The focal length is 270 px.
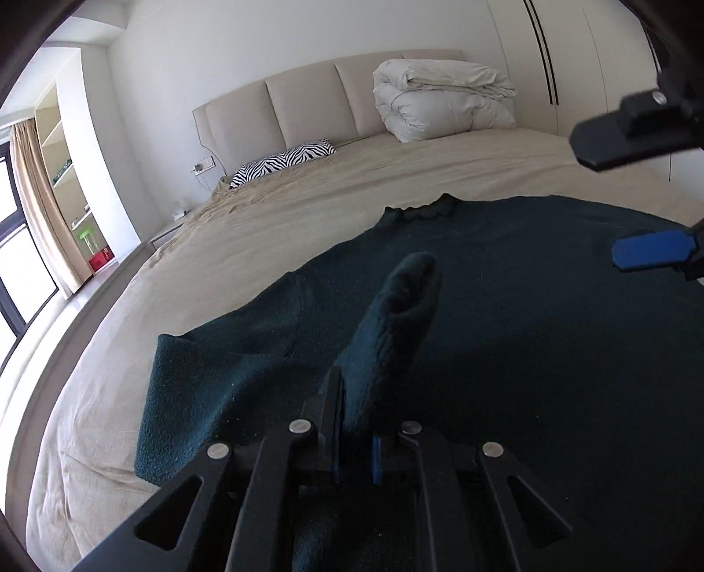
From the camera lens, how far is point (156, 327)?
1.032 ft

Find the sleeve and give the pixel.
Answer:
[394,335]

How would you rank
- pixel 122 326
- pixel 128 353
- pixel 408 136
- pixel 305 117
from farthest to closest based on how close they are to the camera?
pixel 305 117 → pixel 408 136 → pixel 122 326 → pixel 128 353

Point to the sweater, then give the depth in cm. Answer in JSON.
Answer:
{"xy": [550, 352], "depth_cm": 14.7}

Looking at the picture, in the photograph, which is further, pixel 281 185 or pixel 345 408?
pixel 281 185

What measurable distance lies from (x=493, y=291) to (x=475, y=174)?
1.267ft

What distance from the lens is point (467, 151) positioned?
0.66 m

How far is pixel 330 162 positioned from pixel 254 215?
0.59m

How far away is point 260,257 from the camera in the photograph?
388mm

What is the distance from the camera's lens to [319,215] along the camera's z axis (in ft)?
1.52

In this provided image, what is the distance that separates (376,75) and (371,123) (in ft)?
1.17

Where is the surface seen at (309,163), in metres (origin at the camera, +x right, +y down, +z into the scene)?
(-0.210, -0.697, 1.196)

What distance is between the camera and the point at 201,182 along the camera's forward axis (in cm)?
162.4

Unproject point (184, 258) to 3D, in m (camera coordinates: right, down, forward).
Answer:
(-0.381, -0.102, 0.524)

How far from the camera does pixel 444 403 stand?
0.15 m

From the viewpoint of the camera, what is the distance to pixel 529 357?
0.15 meters

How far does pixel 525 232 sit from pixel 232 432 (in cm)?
34.1

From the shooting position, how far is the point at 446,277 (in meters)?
0.24

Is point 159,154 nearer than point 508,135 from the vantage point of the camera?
No
